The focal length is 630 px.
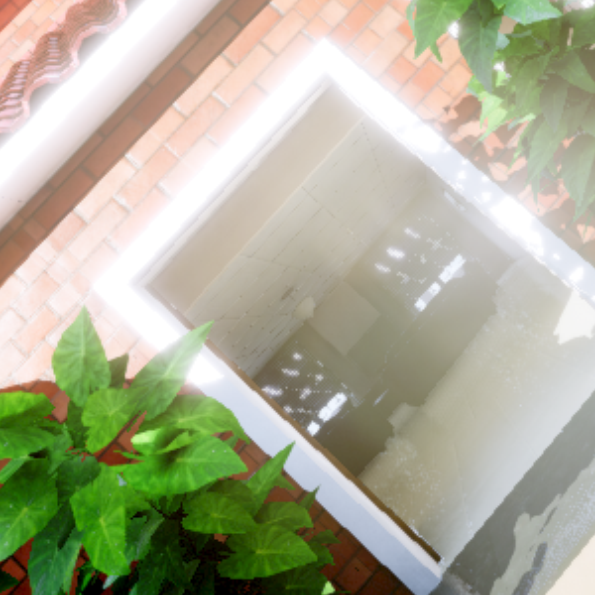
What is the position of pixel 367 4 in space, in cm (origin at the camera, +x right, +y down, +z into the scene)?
(38, -158, 325)

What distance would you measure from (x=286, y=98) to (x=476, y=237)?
12.2 m

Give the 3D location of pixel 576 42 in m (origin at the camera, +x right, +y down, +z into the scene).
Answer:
(1.00, -0.91, 2.05)

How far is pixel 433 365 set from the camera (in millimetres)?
8936

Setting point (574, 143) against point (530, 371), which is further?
point (530, 371)

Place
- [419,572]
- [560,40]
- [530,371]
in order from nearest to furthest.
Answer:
[560,40] → [419,572] → [530,371]

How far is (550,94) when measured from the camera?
203 cm

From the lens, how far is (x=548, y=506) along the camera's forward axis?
8.35 feet

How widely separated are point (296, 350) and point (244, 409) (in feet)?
40.2

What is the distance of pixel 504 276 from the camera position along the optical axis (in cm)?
1353

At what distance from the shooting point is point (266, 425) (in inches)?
130

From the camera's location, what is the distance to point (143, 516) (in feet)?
7.55

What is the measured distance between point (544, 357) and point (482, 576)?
219 cm

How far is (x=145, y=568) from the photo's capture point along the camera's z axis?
2.25 m

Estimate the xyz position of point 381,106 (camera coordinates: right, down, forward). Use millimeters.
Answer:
(444, -1000, 3190)

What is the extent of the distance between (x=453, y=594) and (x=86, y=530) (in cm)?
167

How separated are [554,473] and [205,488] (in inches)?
58.4

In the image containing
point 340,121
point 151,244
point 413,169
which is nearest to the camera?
point 151,244

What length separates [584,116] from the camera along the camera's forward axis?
6.75ft

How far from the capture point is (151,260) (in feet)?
11.4

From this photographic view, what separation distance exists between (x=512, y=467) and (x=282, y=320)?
9576 mm

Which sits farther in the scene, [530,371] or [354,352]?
[354,352]

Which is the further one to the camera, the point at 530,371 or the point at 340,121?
the point at 340,121
